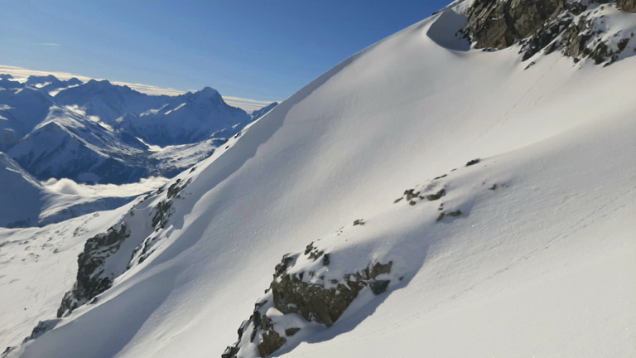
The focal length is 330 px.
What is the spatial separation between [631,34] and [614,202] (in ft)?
88.5

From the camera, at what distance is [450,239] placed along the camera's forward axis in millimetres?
18172

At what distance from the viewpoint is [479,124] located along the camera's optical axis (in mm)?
37906

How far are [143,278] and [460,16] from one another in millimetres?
72225

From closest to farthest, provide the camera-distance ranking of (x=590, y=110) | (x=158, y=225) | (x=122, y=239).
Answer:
1. (x=590, y=110)
2. (x=158, y=225)
3. (x=122, y=239)

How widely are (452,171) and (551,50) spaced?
98.9 feet

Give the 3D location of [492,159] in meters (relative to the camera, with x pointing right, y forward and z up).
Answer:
(12.16, 22.72, 1.36)

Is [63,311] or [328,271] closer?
[328,271]

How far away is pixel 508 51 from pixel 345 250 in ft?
150

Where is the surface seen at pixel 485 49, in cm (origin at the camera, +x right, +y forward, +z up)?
(2757, 5356, 2131)

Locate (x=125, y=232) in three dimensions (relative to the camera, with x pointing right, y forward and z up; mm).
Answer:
(-39600, 67000, -10986)

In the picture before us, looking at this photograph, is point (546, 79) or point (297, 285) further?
point (546, 79)

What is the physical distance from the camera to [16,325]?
78.4 meters

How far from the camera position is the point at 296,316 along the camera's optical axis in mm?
19766

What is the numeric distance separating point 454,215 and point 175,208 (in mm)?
46537

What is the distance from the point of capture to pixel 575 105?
92.7 feet

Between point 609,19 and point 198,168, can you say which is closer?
point 609,19

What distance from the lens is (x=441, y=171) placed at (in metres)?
28.9

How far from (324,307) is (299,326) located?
2.07 meters

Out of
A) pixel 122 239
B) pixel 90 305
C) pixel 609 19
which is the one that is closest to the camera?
pixel 609 19

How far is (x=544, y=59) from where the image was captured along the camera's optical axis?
40594 mm

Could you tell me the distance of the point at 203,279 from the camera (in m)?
38.8

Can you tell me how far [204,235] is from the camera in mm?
44594
